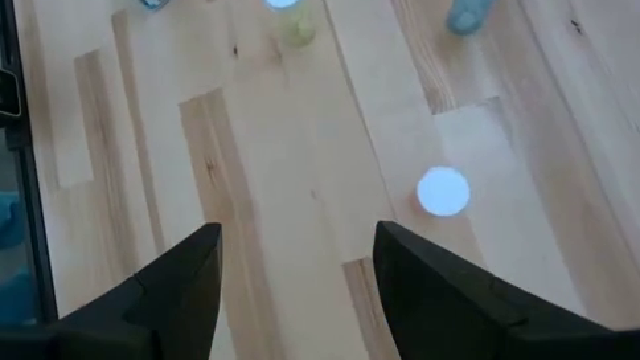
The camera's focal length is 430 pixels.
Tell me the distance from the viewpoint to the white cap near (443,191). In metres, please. 0.228 metres.
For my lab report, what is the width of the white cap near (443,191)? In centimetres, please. 2.7 centimetres.
